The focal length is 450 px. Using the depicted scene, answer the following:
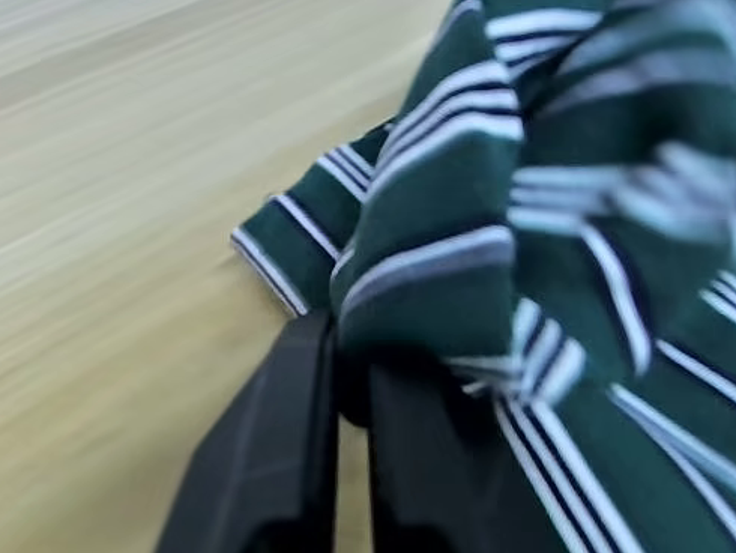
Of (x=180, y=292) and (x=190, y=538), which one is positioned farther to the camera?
(x=180, y=292)

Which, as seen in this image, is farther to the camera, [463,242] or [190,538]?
[463,242]

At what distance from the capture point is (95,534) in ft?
0.33

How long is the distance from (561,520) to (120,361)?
0.381 feet

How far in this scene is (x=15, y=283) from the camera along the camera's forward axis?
0.14 m

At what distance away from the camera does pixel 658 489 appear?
0.313 ft

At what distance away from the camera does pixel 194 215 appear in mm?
158

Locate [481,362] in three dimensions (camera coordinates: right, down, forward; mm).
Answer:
(18, 14, 74)

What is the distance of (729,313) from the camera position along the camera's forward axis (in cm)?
12.1

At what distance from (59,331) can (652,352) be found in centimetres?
16.2

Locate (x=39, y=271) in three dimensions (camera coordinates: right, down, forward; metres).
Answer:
(-0.108, -0.002, 0.143)

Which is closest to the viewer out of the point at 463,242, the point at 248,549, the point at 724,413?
the point at 248,549

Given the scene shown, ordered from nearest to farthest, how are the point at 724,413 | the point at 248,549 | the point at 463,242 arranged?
the point at 248,549 < the point at 463,242 < the point at 724,413

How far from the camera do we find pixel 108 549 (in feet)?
0.33

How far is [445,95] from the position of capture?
8.9 cm

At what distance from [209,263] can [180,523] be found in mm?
106

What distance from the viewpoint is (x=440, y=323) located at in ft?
0.23

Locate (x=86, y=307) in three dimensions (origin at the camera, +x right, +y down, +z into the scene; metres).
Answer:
(-0.087, 0.010, 0.136)

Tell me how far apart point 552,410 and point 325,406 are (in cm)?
6.3

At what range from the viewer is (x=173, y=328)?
0.13 meters
